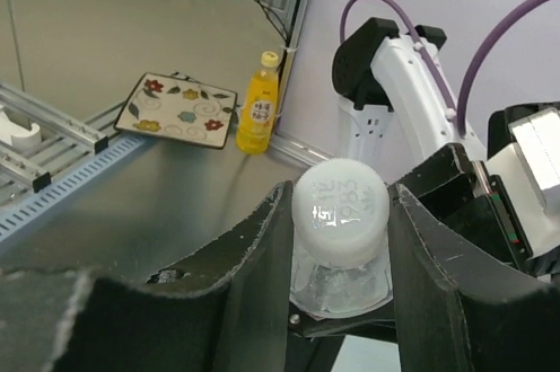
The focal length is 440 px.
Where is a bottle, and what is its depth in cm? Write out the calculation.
Location: (254, 130)
Edges: (245, 99), (276, 107)
Apparent size = sqrt((276 - 245)**2 + (107 - 99)**2) = 32 px
Real size ~ 5.9 cm
Distance from the camera = focal length * real size / apparent size = 440 * 5.9 / 32 = 81.1 cm
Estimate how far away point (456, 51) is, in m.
0.763
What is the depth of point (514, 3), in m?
0.695
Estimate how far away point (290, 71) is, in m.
0.898
